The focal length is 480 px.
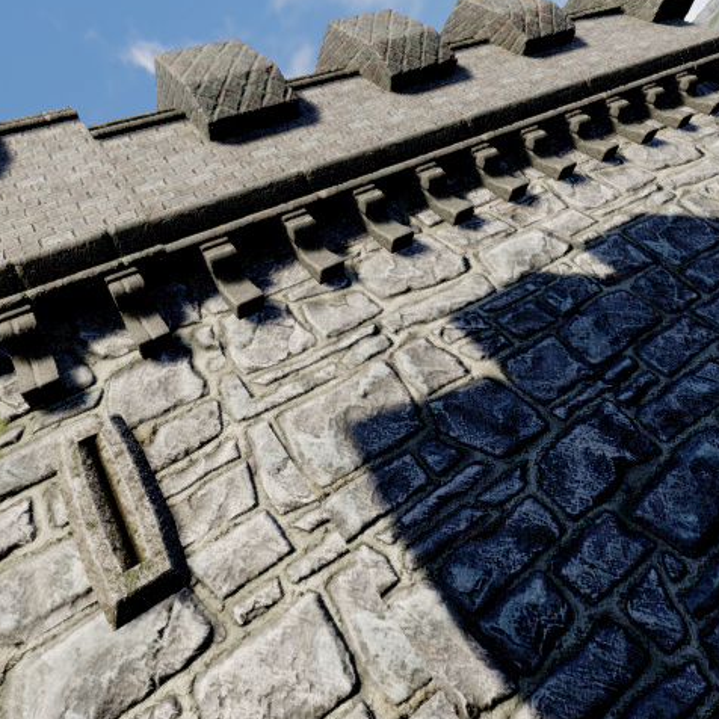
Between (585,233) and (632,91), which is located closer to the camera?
(585,233)

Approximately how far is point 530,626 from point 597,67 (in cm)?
891

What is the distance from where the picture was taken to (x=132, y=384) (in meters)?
4.22

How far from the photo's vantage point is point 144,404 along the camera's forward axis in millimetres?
4114

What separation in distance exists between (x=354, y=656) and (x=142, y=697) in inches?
51.1

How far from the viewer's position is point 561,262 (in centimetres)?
586

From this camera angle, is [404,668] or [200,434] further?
[200,434]

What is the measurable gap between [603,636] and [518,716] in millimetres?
793

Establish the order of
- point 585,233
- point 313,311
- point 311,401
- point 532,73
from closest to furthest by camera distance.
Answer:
point 311,401
point 313,311
point 585,233
point 532,73

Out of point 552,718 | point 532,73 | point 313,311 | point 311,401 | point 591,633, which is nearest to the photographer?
point 552,718

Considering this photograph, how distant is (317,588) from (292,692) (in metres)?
0.59

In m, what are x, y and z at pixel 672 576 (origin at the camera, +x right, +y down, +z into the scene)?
(2.20, 1.52, 3.81)

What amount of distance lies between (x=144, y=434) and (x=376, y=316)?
8.22 ft

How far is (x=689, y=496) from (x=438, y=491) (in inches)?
78.7

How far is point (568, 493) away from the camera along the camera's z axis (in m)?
4.11

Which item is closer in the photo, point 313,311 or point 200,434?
point 200,434

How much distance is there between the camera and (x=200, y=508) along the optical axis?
365cm

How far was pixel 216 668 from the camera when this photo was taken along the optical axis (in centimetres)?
309

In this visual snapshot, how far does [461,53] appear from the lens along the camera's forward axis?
8.41 m

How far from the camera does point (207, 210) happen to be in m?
5.09

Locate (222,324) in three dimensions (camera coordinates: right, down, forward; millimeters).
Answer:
(-1403, -371, 4786)

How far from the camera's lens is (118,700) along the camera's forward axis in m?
2.93

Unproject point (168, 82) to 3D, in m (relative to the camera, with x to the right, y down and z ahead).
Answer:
(-2.70, -3.91, 6.30)
